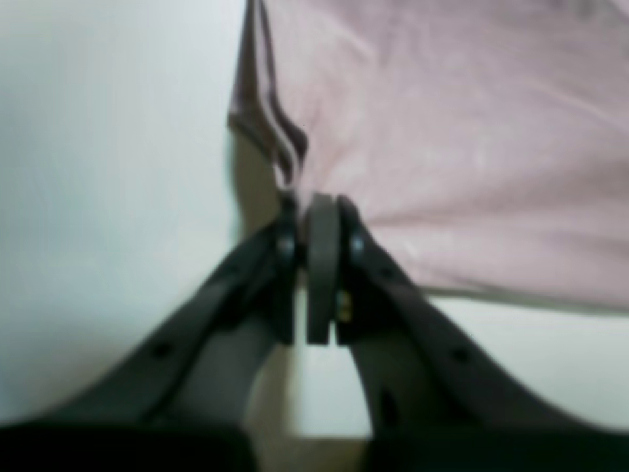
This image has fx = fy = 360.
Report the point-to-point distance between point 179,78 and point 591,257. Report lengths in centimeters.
20.5
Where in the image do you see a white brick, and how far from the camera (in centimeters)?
White brick not found
